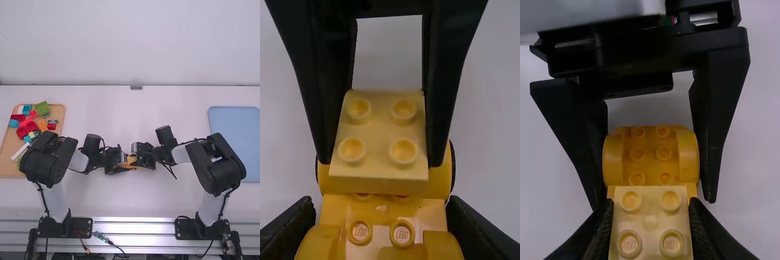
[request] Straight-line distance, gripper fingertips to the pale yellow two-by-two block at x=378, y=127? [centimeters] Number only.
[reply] 3.9
